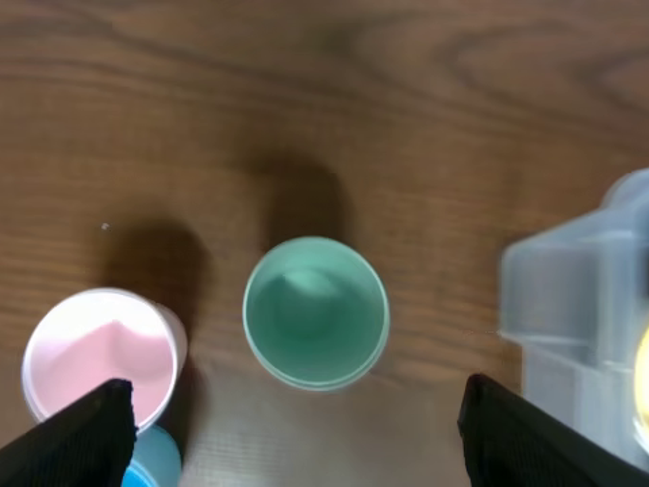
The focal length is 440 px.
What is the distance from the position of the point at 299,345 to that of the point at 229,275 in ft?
0.230

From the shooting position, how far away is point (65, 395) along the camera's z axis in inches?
8.76

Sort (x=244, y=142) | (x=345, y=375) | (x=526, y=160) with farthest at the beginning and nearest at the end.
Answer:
(x=526, y=160), (x=244, y=142), (x=345, y=375)

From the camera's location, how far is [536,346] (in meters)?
0.327

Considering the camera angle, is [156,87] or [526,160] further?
[526,160]

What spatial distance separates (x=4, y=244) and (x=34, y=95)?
113 millimetres

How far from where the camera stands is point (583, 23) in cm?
36.4

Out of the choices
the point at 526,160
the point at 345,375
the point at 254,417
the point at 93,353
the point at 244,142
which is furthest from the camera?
the point at 526,160

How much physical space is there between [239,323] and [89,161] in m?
0.162

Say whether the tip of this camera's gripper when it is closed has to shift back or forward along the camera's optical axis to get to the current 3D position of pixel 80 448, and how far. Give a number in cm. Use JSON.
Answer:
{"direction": "back", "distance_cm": 2.5}

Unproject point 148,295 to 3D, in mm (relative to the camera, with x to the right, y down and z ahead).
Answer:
(-126, 37, 302)

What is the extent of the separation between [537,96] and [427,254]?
15.3 cm

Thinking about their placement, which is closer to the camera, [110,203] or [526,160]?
[110,203]

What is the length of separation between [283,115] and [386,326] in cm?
17.9

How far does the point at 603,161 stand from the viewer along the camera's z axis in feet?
1.158

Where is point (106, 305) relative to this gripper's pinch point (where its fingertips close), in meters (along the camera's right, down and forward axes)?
(-0.110, 0.000, 0.135)

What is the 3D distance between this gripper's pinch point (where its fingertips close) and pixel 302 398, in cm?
22.5

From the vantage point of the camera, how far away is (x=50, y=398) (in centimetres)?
21.5

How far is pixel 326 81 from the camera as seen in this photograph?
33.5 cm

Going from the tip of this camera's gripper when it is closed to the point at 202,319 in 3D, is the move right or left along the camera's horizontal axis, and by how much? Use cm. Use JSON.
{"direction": "left", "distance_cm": 7.8}

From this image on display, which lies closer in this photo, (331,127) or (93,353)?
(93,353)

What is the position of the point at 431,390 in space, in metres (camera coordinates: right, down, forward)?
(0.075, 0.104, 0.318)

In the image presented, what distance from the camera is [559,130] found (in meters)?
0.352

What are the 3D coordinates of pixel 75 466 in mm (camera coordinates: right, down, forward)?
(-41, 37, 68)

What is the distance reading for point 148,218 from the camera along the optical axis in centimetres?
30.8

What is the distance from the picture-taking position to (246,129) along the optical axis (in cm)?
32.4

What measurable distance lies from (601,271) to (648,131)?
22.4 cm
